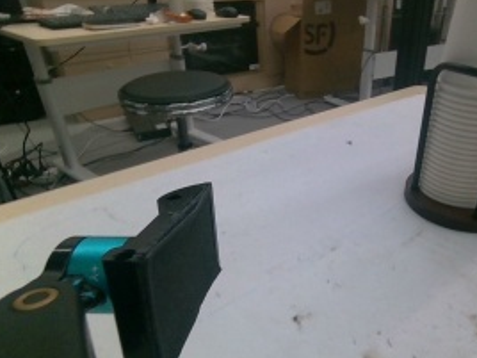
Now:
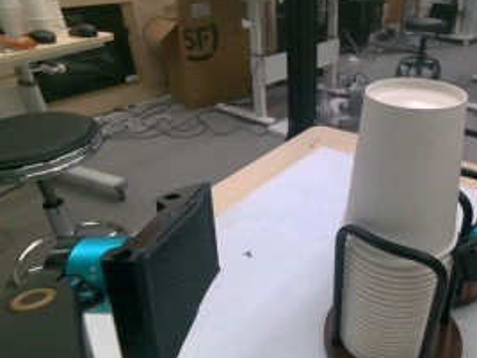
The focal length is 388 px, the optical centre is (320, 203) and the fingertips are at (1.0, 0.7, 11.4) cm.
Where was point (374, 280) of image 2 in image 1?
[458, 112]
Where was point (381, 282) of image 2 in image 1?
[463, 113]
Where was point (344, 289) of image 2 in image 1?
[429, 133]
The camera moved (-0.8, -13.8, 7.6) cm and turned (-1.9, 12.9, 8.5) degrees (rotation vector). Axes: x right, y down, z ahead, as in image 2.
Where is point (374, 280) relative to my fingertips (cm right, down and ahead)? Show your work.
In image 1: (458, 112)
Lens distortion: small
With the camera's turn undone = (458, 112) rotated by (1.9, -12.9, -8.5) degrees = (351, 91)
Parallax in y = 91 − 280 = -189 px
Pixels from centre = 91 − 203 = -112 px
Depth = (focal length × move down − pixels from centre × move ahead) / parallax = (388 × (-13.8) − (-112) × 7.6) / (-189) = (-5354.4 − (-851.2)) / (-189) = -4503.2 / (-189) = 23.8 cm
Right of the camera = (x − centre x) × depth / focal length = (374 − 320) × 23.8 / 388 = 3.3 cm
Down from the camera = (y − centre y) × depth / focal length = (280 − 203) × 23.8 / 388 = 4.7 cm
From the fingertips = (right, down, depth) − fingertips = (3.3, 4.7, 23.8) − (1.0, 0.7, 11.4) = (2.3, 4.0, 12.4) cm
Would the fingertips close on that exact spot? no
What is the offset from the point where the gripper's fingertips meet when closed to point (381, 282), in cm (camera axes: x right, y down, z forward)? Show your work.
In image 1: (463, 113)
Lens distortion: small
With the camera's turn undone = (463, 113) rotated by (1.9, -12.9, -8.5) degrees = (356, 91)
Parallax in y = 91 − 282 = -191 px
Pixels from centre = 91 − 203 = -112 px
Depth = (focal length × move down − pixels from centre × move ahead) / parallax = (388 × (-13.8) − (-112) × 7.6) / (-191) = (-5354.4 − (-851.2)) / (-191) = -4503.2 / (-191) = 23.6 cm
Right of the camera = (x − centre x) × depth / focal length = (381 − 320) × 23.6 / 388 = 3.7 cm
Down from the camera = (y − centre y) × depth / focal length = (282 − 203) × 23.6 / 388 = 4.8 cm
From the fingertips = (right, down, depth) − fingertips = (3.7, 4.8, 23.6) − (1.0, 0.7, 11.4) = (2.7, 4.1, 12.2) cm
Would the fingertips close on that exact spot? no
